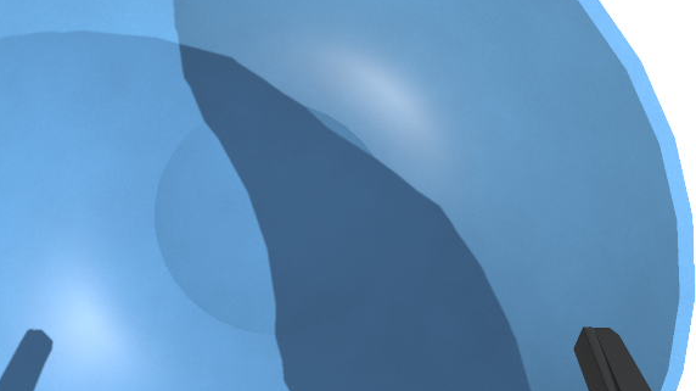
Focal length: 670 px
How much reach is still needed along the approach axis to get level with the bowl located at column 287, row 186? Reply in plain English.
About 9.5 cm along the axis.

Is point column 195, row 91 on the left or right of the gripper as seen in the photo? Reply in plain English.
Going by the photo, left.

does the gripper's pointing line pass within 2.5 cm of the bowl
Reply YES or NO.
NO.

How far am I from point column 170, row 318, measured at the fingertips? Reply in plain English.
12.3 cm from the fingertips.

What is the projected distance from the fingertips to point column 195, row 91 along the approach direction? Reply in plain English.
11.0 cm.

